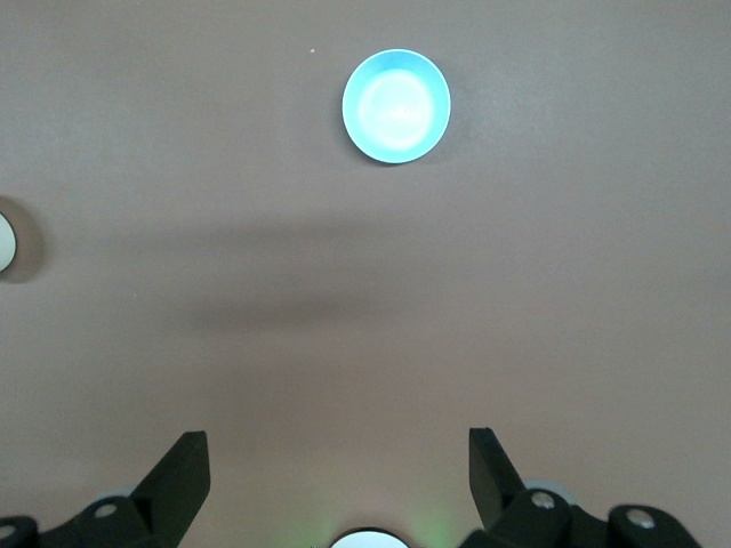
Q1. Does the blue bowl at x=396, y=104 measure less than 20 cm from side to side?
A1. yes

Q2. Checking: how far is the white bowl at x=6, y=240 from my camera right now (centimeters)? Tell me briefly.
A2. Somewhere near 56.8 cm.

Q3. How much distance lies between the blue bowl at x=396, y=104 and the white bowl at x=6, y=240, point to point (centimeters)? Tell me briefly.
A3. About 53.0 cm.

